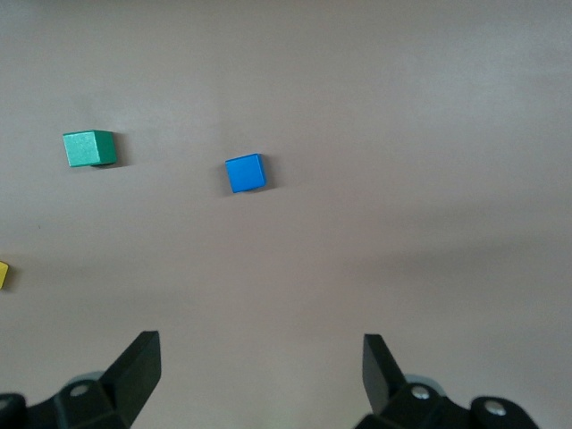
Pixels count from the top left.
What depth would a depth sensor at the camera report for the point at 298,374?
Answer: roughly 24.5 inches
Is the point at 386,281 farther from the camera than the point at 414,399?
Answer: yes
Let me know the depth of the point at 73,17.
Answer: roughly 20.6 inches
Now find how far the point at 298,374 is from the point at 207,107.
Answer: roughly 19.2 inches
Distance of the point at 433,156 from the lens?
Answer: roughly 21.6 inches
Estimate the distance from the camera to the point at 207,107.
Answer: roughly 21.4 inches
